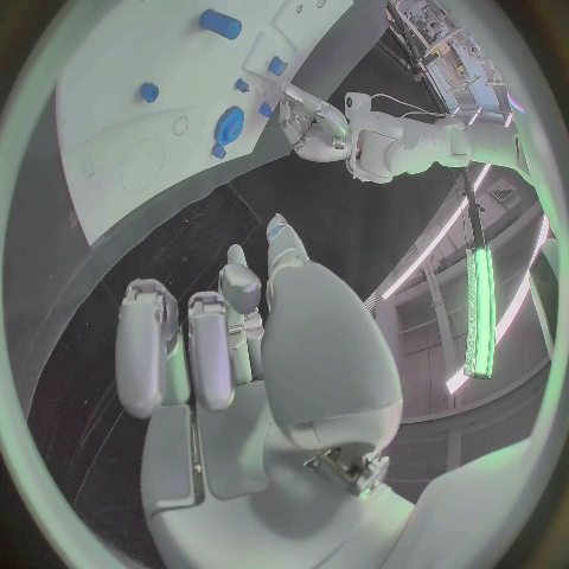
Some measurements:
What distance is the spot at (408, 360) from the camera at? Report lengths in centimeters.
206.0 cm.
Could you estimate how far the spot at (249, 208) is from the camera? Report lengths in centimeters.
109.6 cm.
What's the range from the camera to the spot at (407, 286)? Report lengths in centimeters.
229.5 cm.
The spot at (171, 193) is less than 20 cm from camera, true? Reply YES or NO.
NO.
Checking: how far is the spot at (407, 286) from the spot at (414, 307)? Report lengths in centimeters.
33.9 cm.
